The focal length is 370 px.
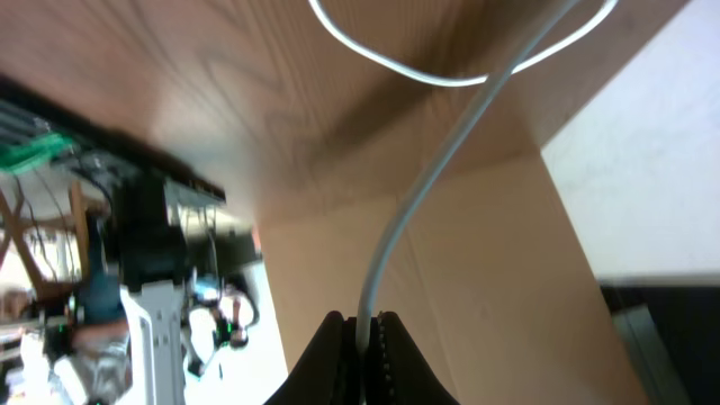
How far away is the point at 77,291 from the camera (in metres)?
1.722

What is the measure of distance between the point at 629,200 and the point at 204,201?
0.796m

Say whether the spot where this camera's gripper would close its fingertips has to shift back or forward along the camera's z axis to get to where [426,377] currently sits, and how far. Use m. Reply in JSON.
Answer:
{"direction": "back", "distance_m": 0.033}

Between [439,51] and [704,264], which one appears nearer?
[439,51]

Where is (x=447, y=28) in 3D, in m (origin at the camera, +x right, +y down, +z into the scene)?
(0.091, -0.188, 0.393)

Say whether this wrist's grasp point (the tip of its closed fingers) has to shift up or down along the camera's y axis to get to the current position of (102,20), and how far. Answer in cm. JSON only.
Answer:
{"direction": "up", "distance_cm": 17.3}

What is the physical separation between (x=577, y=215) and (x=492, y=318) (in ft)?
1.097

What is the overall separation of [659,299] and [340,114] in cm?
80.1

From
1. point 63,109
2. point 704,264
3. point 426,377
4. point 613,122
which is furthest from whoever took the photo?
point 613,122

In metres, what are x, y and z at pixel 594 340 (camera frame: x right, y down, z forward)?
(0.566, 0.336, 0.884)

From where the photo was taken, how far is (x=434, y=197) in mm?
995

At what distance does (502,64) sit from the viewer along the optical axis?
1.628 ft

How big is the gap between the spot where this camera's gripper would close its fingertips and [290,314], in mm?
956

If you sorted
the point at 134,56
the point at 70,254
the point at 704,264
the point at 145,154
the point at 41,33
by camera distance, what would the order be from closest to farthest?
the point at 41,33, the point at 134,56, the point at 145,154, the point at 704,264, the point at 70,254

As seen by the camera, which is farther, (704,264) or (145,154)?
(704,264)

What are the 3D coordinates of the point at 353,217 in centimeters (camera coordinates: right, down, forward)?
(-2.4, 4.1, 101.0)

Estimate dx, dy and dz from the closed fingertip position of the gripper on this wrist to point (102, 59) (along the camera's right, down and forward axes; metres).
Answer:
(-0.224, -0.158, 0.218)

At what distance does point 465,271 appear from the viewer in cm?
94.7

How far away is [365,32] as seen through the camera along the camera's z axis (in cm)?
36.6

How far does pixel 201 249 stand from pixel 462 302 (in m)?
2.994

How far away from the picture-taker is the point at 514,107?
65.2 centimetres

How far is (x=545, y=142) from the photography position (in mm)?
921

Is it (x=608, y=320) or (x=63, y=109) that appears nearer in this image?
(x=63, y=109)

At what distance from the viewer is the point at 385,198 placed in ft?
3.310

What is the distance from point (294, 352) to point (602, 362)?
0.764 m

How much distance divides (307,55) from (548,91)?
1.479ft

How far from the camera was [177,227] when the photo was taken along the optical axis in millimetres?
470
